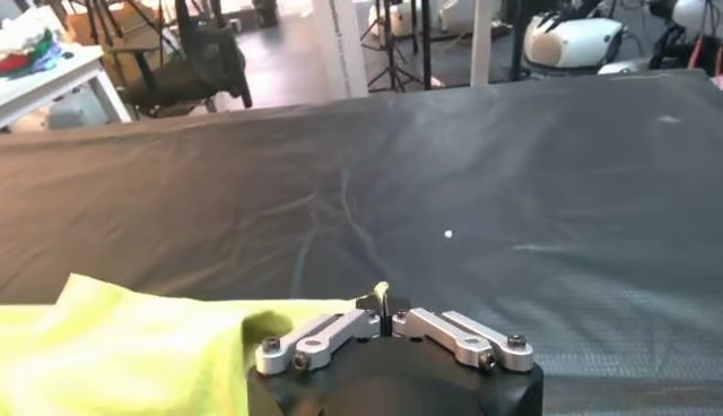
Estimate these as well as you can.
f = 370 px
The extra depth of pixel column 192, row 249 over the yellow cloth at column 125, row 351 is 9.0 centimeters.
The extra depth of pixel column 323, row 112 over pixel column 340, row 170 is 10.7 centimeters.
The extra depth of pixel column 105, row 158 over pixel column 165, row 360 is 23.5 centimeters.
